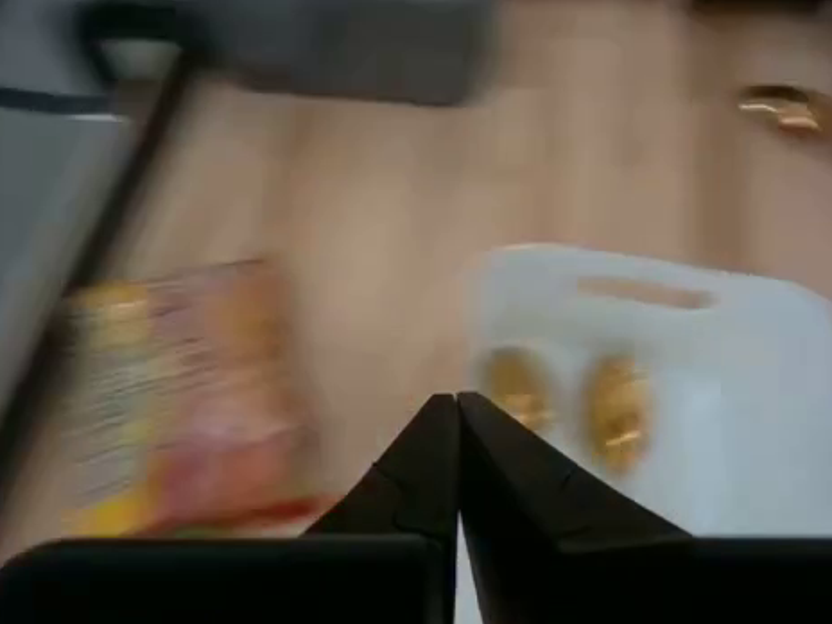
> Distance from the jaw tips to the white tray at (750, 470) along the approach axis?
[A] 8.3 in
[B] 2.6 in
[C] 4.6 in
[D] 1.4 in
C
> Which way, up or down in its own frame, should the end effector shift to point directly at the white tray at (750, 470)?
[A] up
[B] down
B
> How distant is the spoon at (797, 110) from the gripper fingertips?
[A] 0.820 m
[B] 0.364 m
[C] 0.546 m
B
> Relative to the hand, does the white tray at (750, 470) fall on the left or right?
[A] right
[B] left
A
